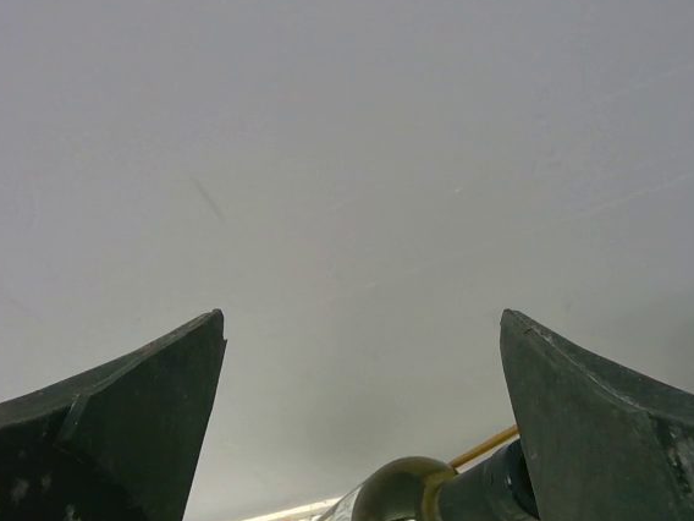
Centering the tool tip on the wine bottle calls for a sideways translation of 2 centimeters to the right.
